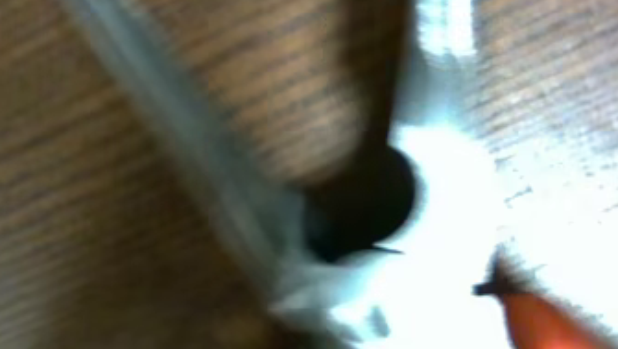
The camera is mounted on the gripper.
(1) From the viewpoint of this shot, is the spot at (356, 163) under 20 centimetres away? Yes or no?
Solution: Yes
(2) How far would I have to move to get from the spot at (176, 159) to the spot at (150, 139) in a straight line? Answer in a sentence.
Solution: Measured in 3D, the distance from the spot at (176, 159) to the spot at (150, 139) is 0.4 centimetres.
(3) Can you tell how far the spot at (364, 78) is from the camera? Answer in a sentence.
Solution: From the lens, the spot at (364, 78) is about 8.1 centimetres away.
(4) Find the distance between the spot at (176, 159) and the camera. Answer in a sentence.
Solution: The spot at (176, 159) lies at roughly 8.0 centimetres from the camera.
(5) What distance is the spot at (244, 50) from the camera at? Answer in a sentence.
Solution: From the viewpoint of this photo, the spot at (244, 50) is 7.7 centimetres away.
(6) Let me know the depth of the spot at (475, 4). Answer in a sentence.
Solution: The spot at (475, 4) lies at roughly 8.1 centimetres from the camera.
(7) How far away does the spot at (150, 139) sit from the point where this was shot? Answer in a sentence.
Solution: In camera coordinates, the spot at (150, 139) has a depth of 7.8 centimetres.
